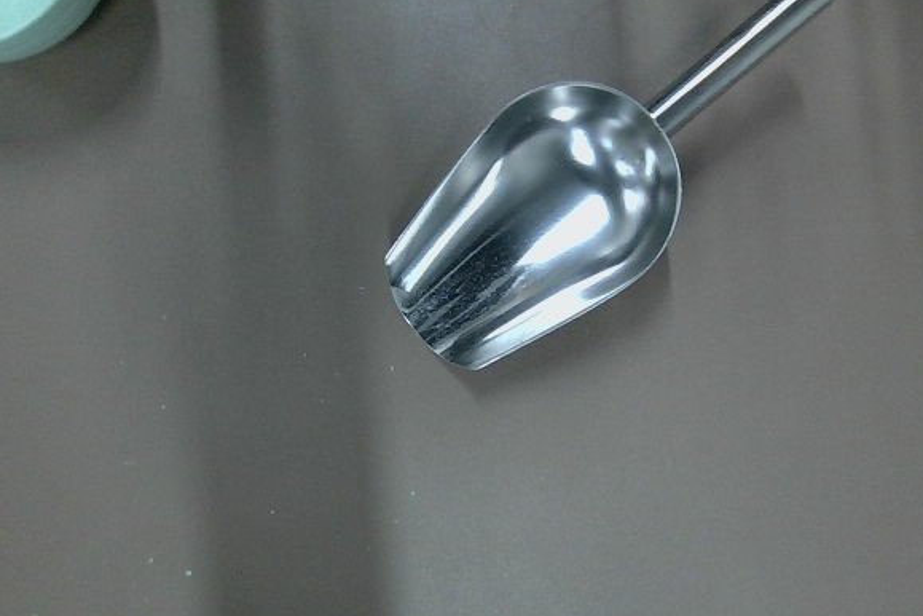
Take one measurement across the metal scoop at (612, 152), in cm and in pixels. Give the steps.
True size: about 19.8 cm
Endpoints: (426, 339), (739, 26)
Size in the image = sqrt((739 - 426)^2 + (339 - 26)^2) = 443 px
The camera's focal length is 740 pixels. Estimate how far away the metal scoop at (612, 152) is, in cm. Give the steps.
Depth = focal length * true size / size in the image = 740 * 19.8 / 443 = 33.1 cm
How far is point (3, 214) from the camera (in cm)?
36.3
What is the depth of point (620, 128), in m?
0.329
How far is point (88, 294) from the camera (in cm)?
36.3
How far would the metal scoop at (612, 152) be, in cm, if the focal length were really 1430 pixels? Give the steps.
Depth = focal length * true size / size in the image = 1430 * 19.8 / 443 = 63.9 cm
